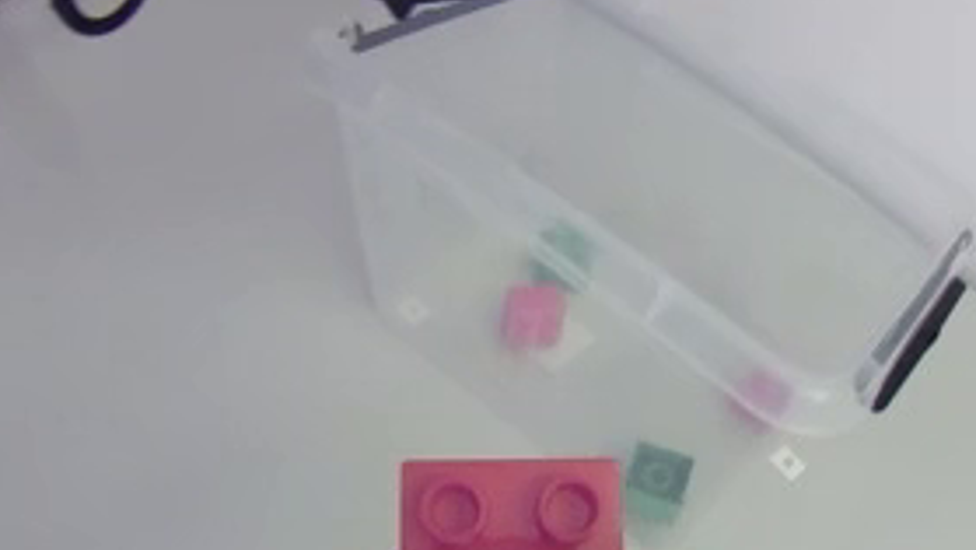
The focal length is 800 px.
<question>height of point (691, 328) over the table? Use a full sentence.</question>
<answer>Measured up from the table, point (691, 328) is at 17.2 centimetres.</answer>
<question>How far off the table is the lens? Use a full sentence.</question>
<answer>The camera is 35.4 centimetres above the table.</answer>
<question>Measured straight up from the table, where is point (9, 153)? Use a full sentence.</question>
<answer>Relative to the table, the height of point (9, 153) is 0.0 centimetres.</answer>
